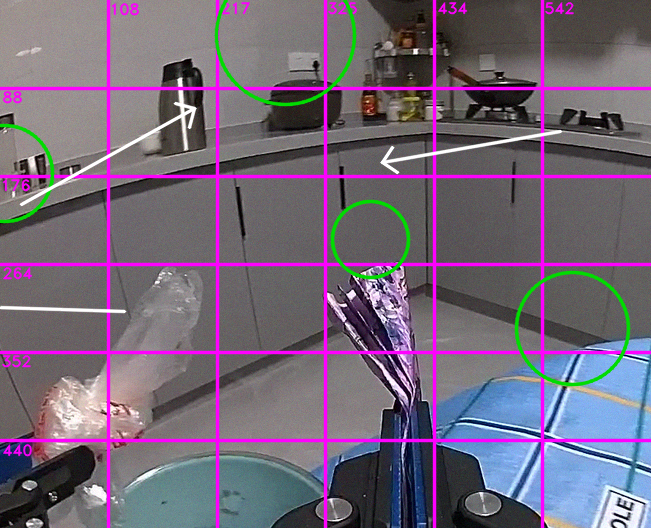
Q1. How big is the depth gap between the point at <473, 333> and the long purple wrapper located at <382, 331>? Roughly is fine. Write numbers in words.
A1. Five feet

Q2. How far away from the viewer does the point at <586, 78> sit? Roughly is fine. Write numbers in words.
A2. Five feet

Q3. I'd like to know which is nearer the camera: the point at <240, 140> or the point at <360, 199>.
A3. The point at <240, 140>

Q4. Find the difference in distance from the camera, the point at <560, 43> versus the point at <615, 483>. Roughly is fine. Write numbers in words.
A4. Five feet

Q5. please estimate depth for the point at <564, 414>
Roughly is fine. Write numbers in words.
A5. One foot

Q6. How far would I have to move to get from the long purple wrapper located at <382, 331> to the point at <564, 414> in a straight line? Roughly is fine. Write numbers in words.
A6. One foot

